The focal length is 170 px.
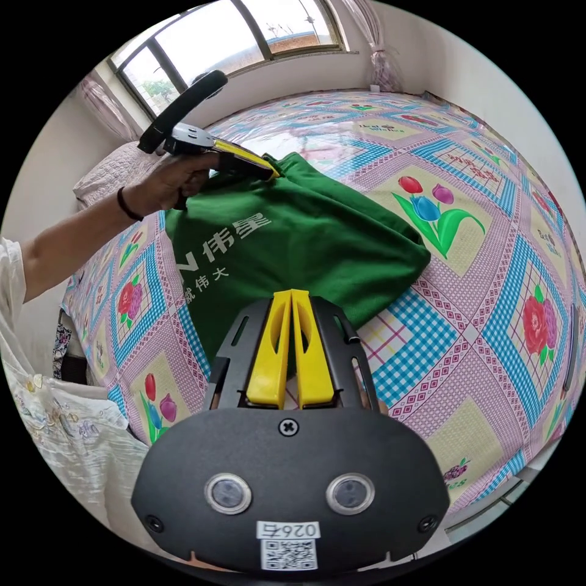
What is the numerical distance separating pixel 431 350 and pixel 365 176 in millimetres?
304

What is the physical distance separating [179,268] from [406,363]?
328 mm

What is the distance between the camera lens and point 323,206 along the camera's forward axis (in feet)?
0.709

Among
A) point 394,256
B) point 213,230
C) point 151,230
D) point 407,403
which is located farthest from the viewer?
point 151,230

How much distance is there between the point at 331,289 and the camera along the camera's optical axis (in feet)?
0.620

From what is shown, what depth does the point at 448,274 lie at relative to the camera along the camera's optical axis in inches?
6.51

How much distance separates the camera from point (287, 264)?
0.682ft

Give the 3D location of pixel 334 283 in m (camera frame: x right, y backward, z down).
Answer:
(0.044, -0.191, -0.015)

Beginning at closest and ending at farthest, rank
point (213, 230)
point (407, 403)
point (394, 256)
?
point (407, 403) < point (394, 256) < point (213, 230)

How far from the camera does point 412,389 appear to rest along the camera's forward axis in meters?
0.138

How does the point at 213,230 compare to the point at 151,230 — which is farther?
the point at 151,230

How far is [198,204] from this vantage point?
27.7 cm

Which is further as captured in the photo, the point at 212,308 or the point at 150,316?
the point at 150,316

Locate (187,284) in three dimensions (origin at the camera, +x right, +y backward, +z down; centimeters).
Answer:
(-15.8, -22.3, -1.9)

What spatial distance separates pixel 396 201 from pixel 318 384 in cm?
29.1

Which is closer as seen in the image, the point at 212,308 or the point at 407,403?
the point at 407,403

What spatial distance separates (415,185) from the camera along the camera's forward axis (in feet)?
0.721

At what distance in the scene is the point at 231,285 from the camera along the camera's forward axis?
0.210 meters

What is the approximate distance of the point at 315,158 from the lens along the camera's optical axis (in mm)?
319

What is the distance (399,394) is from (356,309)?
0.104 meters

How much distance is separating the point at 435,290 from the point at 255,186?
33.0 cm

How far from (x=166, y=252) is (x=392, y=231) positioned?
0.449m

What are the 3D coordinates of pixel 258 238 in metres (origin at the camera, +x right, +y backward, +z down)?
(-0.049, -0.219, -0.078)
